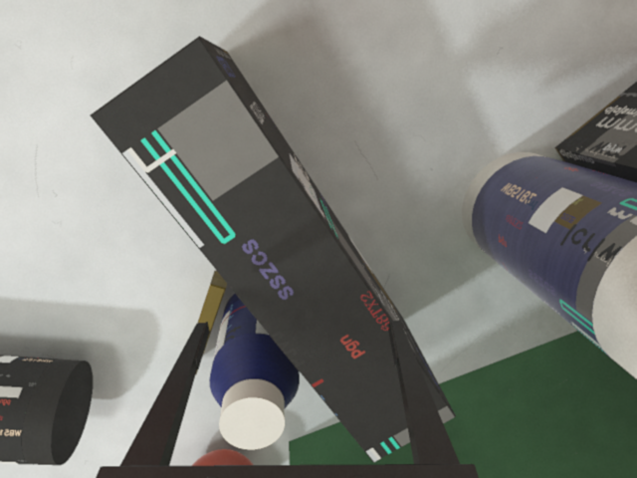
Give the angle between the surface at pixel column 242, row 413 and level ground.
Approximately 0 deg.
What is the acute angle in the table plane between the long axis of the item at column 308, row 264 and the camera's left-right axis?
Approximately 57 deg.
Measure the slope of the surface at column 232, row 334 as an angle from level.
Approximately 90 deg.
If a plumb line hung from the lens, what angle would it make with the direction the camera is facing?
Approximately 21 deg.
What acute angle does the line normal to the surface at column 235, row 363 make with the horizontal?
Approximately 29 deg.
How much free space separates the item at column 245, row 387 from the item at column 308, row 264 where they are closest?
Approximately 0.8 centimetres.
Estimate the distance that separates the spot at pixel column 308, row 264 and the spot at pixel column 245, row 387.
Approximately 7.0 centimetres.
